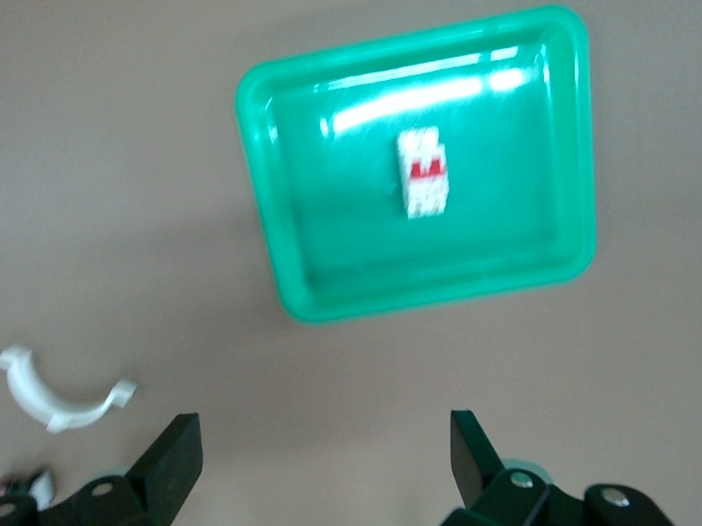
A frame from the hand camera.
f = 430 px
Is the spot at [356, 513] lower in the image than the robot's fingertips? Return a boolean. true
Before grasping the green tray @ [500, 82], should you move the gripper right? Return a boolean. true
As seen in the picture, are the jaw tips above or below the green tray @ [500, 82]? below
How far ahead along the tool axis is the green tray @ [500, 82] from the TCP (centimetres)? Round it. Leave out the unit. 28
